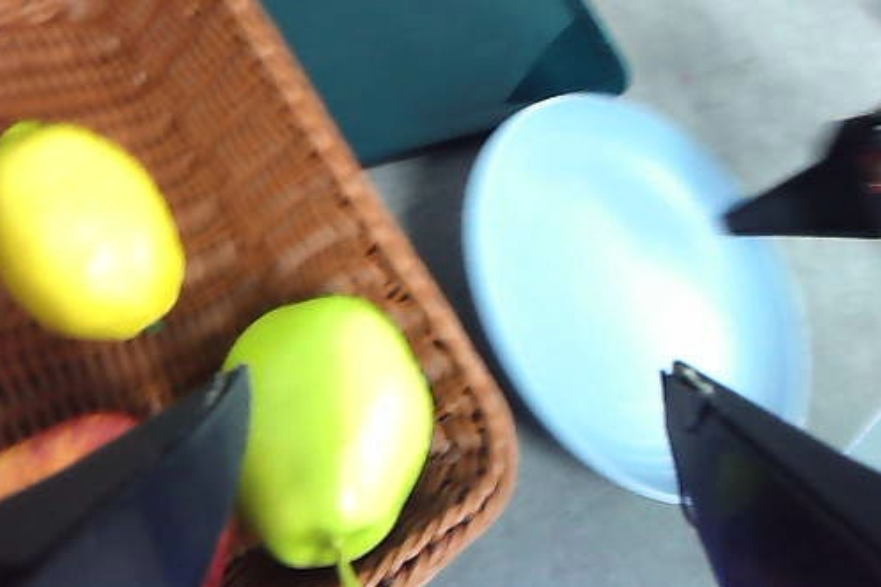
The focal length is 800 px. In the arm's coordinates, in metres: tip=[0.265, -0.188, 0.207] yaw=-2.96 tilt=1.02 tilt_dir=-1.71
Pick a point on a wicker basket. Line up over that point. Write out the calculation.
Wicker basket: at (413, 316)
Spot straight below the gripper: (205, 586)
Offset right in the picture ≈ 0.049 m
Offset up in the picture ≈ 0.088 m
Picture right, in the arm's axes = (cos(yaw), sin(yaw)) = (cos(-2.96), sin(-2.96)) = (-0.984, -0.181)
Picture up, in the arm's axes = (-sin(yaw), cos(yaw)) = (0.181, -0.984)
Move = offset right × picture right + offset up × picture up = 0.049 × (-0.984, -0.181) + 0.088 × (0.181, -0.984) = (-0.032, -0.095) m
Goal = tip + move = (0.265, -0.188) + (-0.032, -0.095) = (0.233, -0.283) m
Length of the move = √((-0.032)² + (-0.095)²) = 0.100 m
Lined up before moving (within 0.02 m)? 0.100 ≥ 0.02, so no
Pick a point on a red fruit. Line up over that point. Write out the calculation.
Red fruit: at (31, 460)
Spot straight below the gripper: (205, 586)
Offset right in the picture ≈ -0.062 m
Offset up in the picture ≈ 0.015 m
Picture right, in the arm's axes = (cos(yaw), sin(yaw)) = (cos(-2.96), sin(-2.96)) = (-0.984, -0.181)
Picture up, in the arm's axes = (-sin(yaw), cos(yaw)) = (0.181, -0.984)
Move = offset right × picture right + offset up × picture up = -0.062 × (-0.984, -0.181) + 0.015 × (0.181, -0.984) = (0.064, -0.004) m
Goal = tip + move = (0.265, -0.188) + (0.064, -0.004) = (0.329, -0.192) m
Length of the move = √(0.064² + (-0.004)²) = 0.064 m
Lined up before moving (within 0.02 m)? 0.064 ≥ 0.02, so no
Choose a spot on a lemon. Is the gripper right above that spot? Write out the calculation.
Lemon: at (80, 236)
Spot straight below the gripper: (205, 586)
Offset right in the picture ≈ -0.066 m
Offset up in the picture ≈ 0.083 m
Picture right, in the arm's axes = (cos(yaw), sin(yaw)) = (cos(-2.96), sin(-2.96)) = (-0.984, -0.181)
Picture up, in the arm's axes = (-sin(yaw), cos(yaw)) = (0.181, -0.984)
Move = offset right × picture right + offset up × picture up = -0.066 × (-0.984, -0.181) + 0.083 × (0.181, -0.984) = (0.080, -0.070) m
Goal = tip + move = (0.265, -0.188) + (0.080, -0.070) = (0.345, -0.258) m
Length of the move = √(0.080² + (-0.070)²) = 0.106 m
Lined up (within 0.02 m)? 0.106 ≥ 0.02, so no
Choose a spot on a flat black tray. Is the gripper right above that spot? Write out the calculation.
Flat black tray: at (396, 4)
Spot straight below the gripper: (205, 586)
Offset right in the picture ≈ 0.051 m
Offset up in the picture ≈ 0.306 m
Picture right, in the arm's axes = (cos(yaw), sin(yaw)) = (cos(-2.96), sin(-2.96)) = (-0.984, -0.181)
Picture up, in the arm's axes = (-sin(yaw), cos(yaw)) = (0.181, -0.984)
Move = offset right × picture right + offset up × picture up = 0.051 × (-0.984, -0.181) + 0.306 × (0.181, -0.984) = (0.005, -0.310) m
Goal = tip + move = (0.265, -0.188) + (0.005, -0.310) = (0.270, -0.498) m
Length of the move = √(0.005² + (-0.310)²) = 0.310 m
Lined up (within 0.02 m)? 0.310 ≥ 0.02, so no
